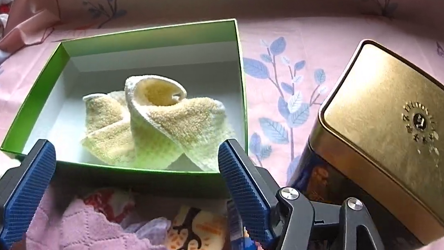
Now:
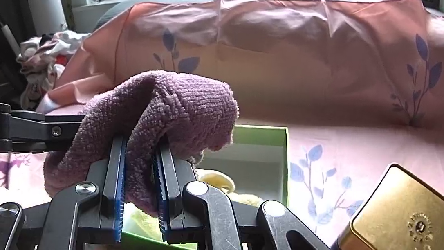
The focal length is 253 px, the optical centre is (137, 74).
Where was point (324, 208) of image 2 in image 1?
[296, 106]
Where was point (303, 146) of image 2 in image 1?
[262, 40]
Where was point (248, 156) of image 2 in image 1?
[201, 58]
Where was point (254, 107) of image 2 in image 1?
[204, 8]
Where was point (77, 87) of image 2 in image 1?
[22, 30]
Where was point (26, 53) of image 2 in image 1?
out of view
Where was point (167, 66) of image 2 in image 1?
out of view
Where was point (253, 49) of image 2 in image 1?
out of view
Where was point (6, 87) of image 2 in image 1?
out of view
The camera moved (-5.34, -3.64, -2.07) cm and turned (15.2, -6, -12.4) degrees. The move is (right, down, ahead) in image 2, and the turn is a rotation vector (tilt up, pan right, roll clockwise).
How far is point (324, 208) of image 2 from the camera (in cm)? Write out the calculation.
Same point in image 1: (296, 106)
Lens distortion: too large to triangulate
Depth ≈ 23.4 cm
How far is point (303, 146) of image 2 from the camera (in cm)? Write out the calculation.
Same point in image 1: (262, 40)
Lens distortion: too large to triangulate
Depth ≈ 34.9 cm
